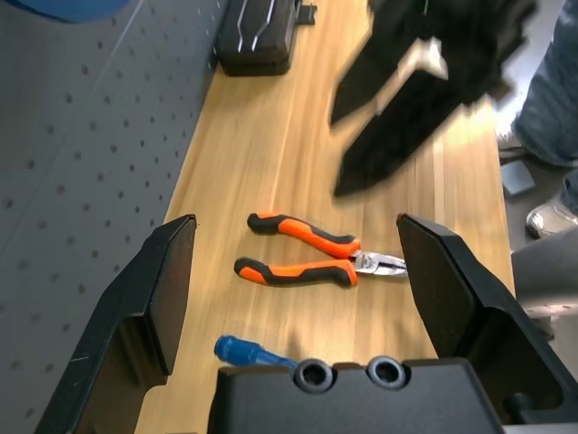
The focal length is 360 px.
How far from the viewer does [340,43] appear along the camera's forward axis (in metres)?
0.420

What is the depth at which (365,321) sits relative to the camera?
272mm

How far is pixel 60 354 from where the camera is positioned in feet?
0.752

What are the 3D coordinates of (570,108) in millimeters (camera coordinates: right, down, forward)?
(685, -265, 877)

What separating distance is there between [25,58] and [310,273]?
0.734 ft

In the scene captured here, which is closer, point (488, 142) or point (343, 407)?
point (343, 407)

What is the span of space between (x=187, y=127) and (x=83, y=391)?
1.095 ft

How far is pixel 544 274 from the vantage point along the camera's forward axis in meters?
0.334

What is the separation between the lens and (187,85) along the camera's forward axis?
0.358 meters

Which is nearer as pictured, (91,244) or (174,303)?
(174,303)

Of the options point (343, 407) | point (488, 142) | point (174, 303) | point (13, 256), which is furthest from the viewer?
point (488, 142)

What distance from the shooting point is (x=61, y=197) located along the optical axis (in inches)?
8.64

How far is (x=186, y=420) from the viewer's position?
25.8 centimetres

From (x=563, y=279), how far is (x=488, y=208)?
0.333 ft

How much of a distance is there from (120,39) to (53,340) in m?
0.210

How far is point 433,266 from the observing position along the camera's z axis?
10.5cm

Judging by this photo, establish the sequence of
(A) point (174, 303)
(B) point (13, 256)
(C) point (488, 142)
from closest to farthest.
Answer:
1. (A) point (174, 303)
2. (B) point (13, 256)
3. (C) point (488, 142)

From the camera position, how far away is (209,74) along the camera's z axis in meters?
0.405

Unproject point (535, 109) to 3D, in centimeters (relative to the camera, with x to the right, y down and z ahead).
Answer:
(65.9, -28.8, 96.0)

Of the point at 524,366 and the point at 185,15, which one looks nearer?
the point at 524,366

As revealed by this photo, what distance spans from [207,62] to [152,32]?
10.7 cm

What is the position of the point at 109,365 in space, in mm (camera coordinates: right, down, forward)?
(-35, 29, 70)

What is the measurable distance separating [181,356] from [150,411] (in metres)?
0.043
